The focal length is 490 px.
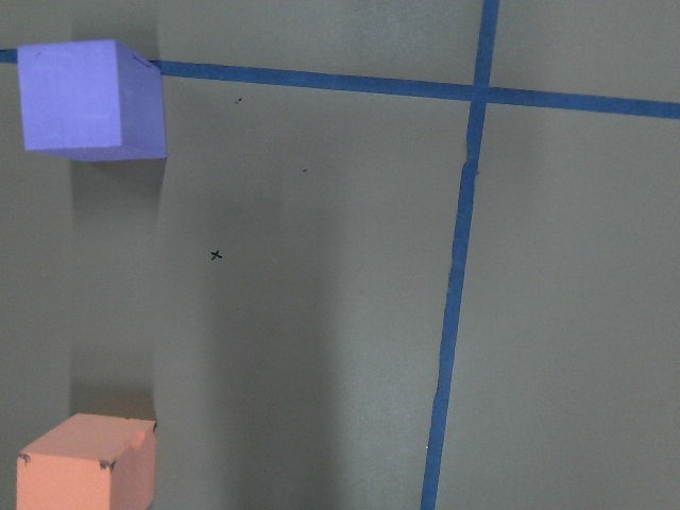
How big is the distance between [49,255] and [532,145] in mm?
340

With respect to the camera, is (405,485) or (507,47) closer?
(507,47)

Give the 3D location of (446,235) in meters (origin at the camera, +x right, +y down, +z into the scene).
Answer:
(0.070, -0.012, 0.327)

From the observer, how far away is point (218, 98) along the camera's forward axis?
13.03 inches

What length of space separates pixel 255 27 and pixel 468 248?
8.01 inches

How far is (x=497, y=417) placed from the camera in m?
0.334

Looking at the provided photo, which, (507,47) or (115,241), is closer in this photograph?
(507,47)

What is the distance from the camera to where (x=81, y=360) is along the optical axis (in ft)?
1.155

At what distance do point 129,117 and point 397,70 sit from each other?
169mm

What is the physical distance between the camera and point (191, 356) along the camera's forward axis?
0.346 meters

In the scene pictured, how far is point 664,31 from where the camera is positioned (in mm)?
307

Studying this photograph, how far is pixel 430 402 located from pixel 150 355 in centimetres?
19.9

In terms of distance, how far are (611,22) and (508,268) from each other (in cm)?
16.8

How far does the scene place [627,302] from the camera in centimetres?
32.2

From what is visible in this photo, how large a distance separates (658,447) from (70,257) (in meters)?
0.424

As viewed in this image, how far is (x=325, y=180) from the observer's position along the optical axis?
1.082 feet

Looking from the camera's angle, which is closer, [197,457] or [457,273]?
[457,273]

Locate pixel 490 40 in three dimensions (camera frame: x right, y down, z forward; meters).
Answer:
(0.096, -0.136, 0.315)

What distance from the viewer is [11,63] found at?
341mm

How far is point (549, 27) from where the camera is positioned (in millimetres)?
312

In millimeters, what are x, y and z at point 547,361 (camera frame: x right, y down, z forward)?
(138, 73, 329)
